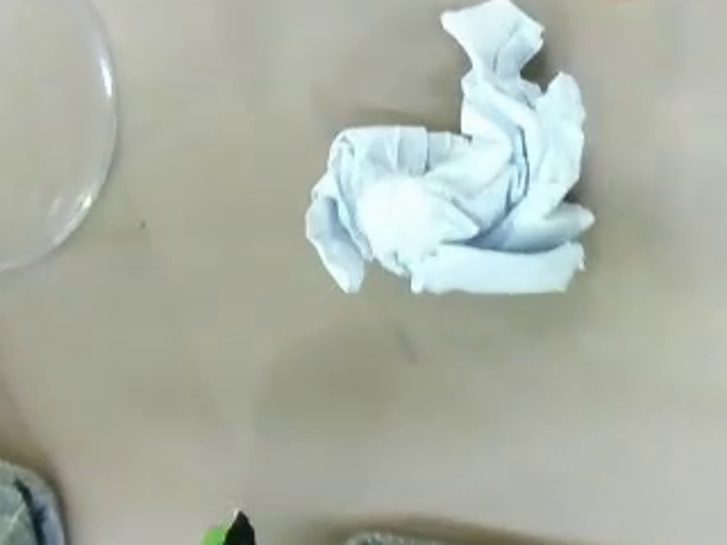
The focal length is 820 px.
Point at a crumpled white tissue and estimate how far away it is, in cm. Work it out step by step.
Pixel: (457, 194)
Edge pixels: (332, 145), (582, 145)
Apparent span = 582 - 332 = 250 px
Real span ~ 6.0 cm
Distance from the camera = focal length * real span / apparent span = 820 * 6.0 / 250 = 19.7 cm
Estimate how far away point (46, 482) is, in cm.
21.4
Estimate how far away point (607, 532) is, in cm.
24.4
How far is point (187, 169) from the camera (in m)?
0.188
